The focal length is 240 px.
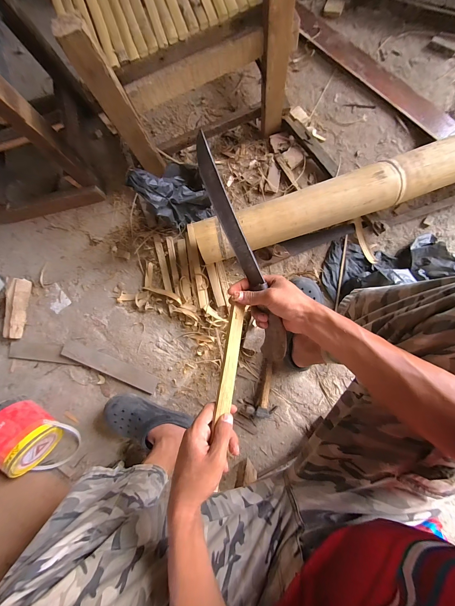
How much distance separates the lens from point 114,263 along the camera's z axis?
83.0 cm

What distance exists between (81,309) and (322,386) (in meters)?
0.816

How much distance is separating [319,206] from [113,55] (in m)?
0.561

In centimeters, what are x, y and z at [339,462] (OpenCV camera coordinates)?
(17.3, 24.6, 36.4)

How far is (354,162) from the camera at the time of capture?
0.759 metres

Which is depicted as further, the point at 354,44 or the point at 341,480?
the point at 354,44

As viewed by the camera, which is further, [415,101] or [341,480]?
[415,101]

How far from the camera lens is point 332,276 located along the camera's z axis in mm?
750

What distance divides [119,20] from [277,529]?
102.4 centimetres

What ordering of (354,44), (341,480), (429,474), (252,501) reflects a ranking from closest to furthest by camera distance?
(429,474) < (341,480) < (252,501) < (354,44)

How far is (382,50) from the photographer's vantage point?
2.589ft

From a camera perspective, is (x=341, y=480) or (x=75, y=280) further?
(x=75, y=280)

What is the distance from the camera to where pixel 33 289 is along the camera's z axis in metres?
0.851

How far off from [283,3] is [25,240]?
998 millimetres

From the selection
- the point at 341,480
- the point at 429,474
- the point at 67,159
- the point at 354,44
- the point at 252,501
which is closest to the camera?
the point at 429,474

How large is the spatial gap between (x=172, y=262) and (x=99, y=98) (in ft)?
1.352

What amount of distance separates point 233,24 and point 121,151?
49.8 centimetres

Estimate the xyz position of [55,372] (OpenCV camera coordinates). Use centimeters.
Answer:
(-56.4, 23.3, 80.6)

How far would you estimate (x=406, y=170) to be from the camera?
608 mm

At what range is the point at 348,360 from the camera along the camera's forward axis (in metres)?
0.330

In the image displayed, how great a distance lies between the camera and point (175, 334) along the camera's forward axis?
0.767 meters

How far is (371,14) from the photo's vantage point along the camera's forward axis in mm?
822

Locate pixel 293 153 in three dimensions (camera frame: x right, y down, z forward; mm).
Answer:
(208, -465, 771)
